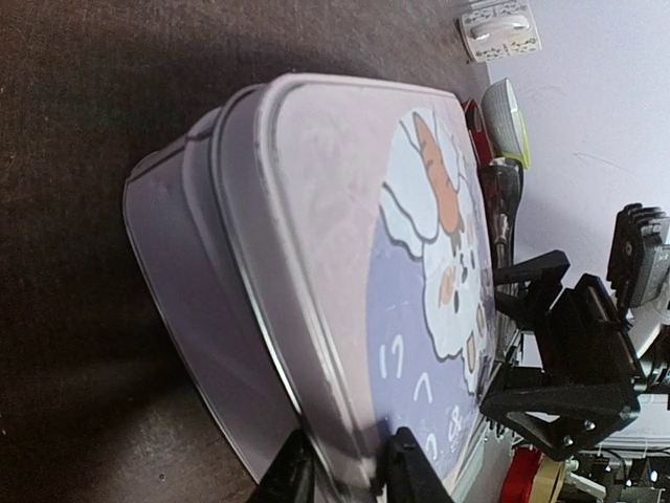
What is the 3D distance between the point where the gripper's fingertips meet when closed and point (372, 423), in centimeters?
2.3

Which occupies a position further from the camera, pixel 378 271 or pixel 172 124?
pixel 172 124

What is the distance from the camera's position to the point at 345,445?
7.1 cm

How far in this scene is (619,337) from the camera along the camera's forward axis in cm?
16.8

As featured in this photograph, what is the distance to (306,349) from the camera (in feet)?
0.21

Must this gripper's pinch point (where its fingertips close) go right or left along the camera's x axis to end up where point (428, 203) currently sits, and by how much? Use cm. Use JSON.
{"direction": "right", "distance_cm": 2.6}

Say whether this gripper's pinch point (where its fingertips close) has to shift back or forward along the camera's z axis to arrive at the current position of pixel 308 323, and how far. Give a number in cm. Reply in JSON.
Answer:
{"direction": "back", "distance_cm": 3.0}

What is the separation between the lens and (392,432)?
0.08 meters

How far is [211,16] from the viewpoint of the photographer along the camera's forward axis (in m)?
0.12

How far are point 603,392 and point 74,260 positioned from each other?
233mm

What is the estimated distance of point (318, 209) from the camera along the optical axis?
65 mm

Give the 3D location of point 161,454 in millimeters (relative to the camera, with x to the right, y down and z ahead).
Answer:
(-64, 67, 99)

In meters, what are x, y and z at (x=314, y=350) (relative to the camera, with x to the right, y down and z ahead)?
(-0.006, 0.017, 0.065)

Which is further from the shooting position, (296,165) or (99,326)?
(99,326)

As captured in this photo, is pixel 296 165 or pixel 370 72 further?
pixel 370 72

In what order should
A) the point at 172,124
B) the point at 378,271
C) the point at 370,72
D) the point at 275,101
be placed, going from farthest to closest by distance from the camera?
the point at 370,72
the point at 172,124
the point at 378,271
the point at 275,101

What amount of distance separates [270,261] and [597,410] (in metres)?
0.18

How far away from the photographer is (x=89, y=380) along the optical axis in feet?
0.27

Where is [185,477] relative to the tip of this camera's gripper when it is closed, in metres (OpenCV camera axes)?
(-0.060, 0.027, 0.012)

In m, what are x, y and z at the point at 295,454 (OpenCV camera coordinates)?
(-0.011, 0.045, 0.074)

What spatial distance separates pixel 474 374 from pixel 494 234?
24.0 centimetres

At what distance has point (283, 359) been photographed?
2.63 inches

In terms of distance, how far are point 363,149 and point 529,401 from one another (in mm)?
154

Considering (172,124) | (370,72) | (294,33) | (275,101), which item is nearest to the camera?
(275,101)

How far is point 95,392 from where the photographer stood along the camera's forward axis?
84mm

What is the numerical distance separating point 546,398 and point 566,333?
0.285 ft

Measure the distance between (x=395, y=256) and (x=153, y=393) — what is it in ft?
0.29
